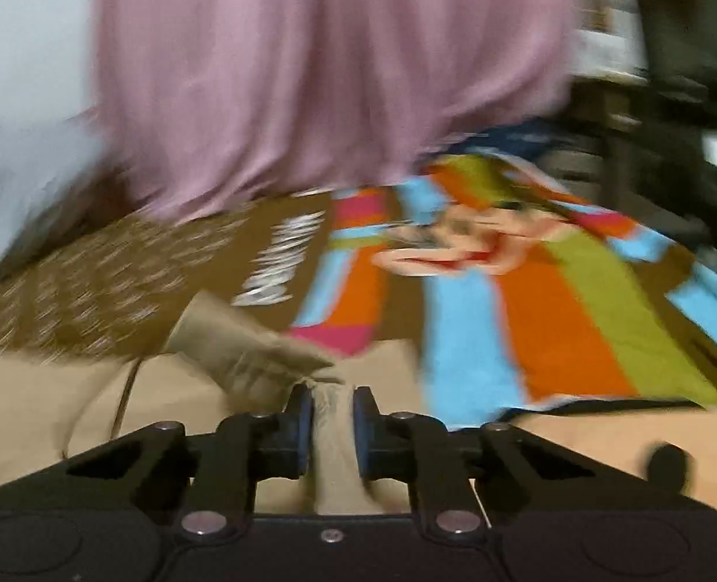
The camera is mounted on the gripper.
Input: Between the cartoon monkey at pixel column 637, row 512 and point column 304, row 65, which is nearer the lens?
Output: The cartoon monkey at pixel column 637, row 512.
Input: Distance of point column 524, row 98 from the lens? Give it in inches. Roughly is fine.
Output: Roughly 50 in.
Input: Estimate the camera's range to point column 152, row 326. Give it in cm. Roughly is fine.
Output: Roughly 51 cm.
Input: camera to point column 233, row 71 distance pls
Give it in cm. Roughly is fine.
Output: Roughly 103 cm.
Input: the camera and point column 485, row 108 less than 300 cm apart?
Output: Yes.
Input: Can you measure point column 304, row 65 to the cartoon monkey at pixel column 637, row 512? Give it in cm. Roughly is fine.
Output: Roughly 129 cm.
